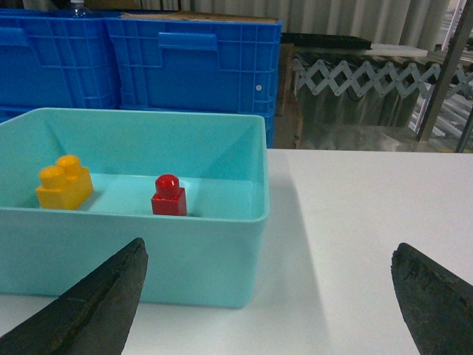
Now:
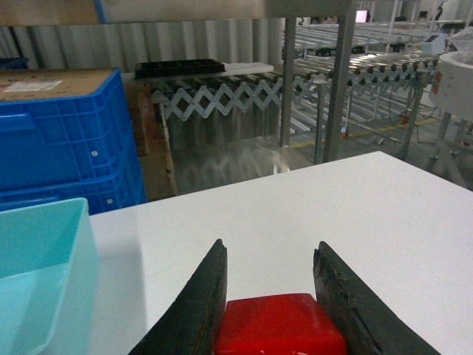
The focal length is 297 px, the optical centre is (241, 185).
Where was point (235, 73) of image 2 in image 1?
[380, 53]
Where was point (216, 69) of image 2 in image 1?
[361, 47]
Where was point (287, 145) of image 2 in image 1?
[426, 141]
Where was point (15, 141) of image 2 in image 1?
[196, 62]
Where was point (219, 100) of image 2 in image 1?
[356, 79]
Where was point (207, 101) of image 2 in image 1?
[343, 78]
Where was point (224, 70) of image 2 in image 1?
[369, 48]
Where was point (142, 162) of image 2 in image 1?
[274, 122]
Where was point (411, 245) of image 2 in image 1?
out of view
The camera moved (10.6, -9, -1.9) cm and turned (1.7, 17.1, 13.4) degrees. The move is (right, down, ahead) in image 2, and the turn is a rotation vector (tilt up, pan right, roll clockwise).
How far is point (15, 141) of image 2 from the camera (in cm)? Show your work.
Same point in image 1: (196, 62)
Lens distortion: small
With the camera's turn undone = (196, 62) rotated by (-1.7, -17.1, -13.4) degrees = (69, 85)
Disparity in y = 85 - 141 = -56 px
Pixels from centre = 85 - 185 = -100 px
Depth = (focal length * move down - pixels from centre * move ahead) / disparity = (297 * (-9) - (-100) * (-1.9)) / (-56) = (-2673 - 190) / (-56) = -2863 / (-56) = 51.1 cm
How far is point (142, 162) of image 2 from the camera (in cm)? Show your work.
Same point in image 1: (274, 122)
Lens distortion: small
With the camera's turn undone = (274, 122) rotated by (-1.7, -17.1, -13.4) degrees = (171, 135)
Disparity in x = 171 - 142 = 29 px
Pixels from centre = 171 - 241 = -70 px
Depth = (focal length * move right - pixels from centre * move ahead) / disparity = (297 * 10.6 - (-70) * (-1.9)) / 29 = (3148.2 - 133) / 29 = 3015.2 / 29 = 104.0 cm
